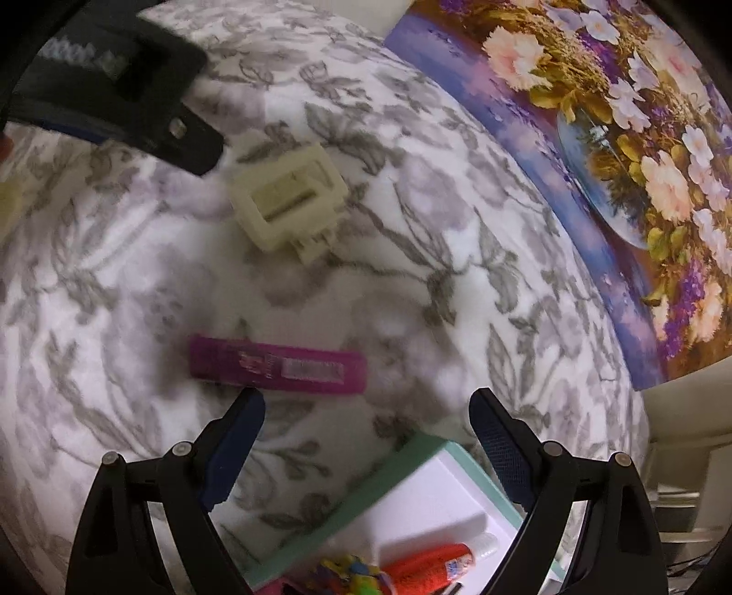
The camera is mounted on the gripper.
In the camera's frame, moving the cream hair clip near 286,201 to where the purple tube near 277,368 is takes 0 cm to the left, 7 cm down and 1 cm back.
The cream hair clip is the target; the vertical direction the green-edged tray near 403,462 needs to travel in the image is up.
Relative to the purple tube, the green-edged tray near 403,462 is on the right in the image.
